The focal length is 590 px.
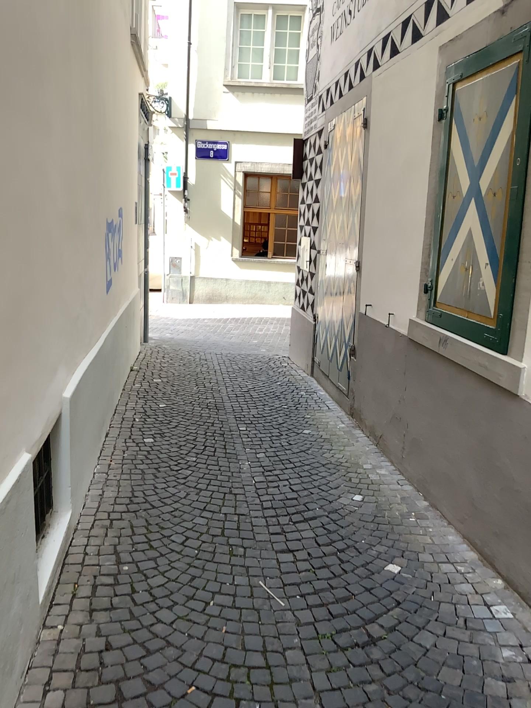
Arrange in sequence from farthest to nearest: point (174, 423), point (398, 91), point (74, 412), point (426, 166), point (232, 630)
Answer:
point (174, 423) > point (398, 91) > point (426, 166) > point (74, 412) > point (232, 630)

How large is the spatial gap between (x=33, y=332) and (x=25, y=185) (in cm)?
53

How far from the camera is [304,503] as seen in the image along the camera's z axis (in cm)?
360

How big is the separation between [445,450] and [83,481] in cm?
210

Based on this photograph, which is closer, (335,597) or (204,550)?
(335,597)

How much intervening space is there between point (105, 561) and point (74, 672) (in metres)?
0.72

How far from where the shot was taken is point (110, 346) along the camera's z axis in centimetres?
475

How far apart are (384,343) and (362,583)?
204cm

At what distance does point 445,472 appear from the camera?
11.2 ft

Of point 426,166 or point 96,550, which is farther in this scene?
point 426,166

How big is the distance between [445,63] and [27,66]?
2.41 meters

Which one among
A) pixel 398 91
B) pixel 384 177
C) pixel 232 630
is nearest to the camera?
pixel 232 630

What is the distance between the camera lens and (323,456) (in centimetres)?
438

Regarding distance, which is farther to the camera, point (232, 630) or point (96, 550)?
point (96, 550)

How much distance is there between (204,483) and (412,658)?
70.9 inches

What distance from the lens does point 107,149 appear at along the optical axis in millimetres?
4457

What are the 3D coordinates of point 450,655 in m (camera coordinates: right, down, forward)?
(0.73, 1.22, 2.31)

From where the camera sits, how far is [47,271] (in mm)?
2422

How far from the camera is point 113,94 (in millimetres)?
4652

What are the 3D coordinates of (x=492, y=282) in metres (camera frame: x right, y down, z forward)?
(1.16, -0.33, 2.98)

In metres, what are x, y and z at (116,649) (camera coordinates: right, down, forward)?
(-0.56, 1.14, 2.21)

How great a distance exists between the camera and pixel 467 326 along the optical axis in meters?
3.25

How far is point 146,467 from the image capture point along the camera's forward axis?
3945 millimetres
